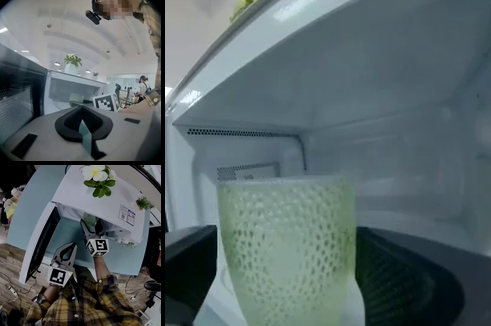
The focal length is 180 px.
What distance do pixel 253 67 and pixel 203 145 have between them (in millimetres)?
149

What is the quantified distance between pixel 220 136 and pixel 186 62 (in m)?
2.964

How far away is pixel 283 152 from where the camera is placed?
0.330 m

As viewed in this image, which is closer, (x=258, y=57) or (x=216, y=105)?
(x=258, y=57)

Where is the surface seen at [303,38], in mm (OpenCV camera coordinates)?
(-9, -57, 71)

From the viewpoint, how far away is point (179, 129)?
0.500ft

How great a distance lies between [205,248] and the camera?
64mm

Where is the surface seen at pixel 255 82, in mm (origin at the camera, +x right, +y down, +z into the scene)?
(-48, -55, 108)

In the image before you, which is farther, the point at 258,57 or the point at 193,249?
the point at 258,57

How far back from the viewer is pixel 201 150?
0.589 ft

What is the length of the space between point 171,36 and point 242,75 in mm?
3182

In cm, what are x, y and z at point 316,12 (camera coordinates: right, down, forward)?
(-0.2, -6.1, 5.9)

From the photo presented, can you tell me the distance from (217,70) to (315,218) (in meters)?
0.110

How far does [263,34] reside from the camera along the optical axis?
0.073 metres

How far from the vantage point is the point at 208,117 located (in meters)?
0.159

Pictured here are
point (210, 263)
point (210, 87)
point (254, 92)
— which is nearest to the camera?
point (210, 263)

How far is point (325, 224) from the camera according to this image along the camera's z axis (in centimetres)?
7.2

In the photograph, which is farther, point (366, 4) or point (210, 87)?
point (210, 87)

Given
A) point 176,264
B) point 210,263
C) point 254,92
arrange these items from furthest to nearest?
point 254,92, point 210,263, point 176,264

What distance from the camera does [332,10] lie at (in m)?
0.057

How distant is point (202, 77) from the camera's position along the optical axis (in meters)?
0.105

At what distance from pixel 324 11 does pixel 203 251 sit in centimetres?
11.4
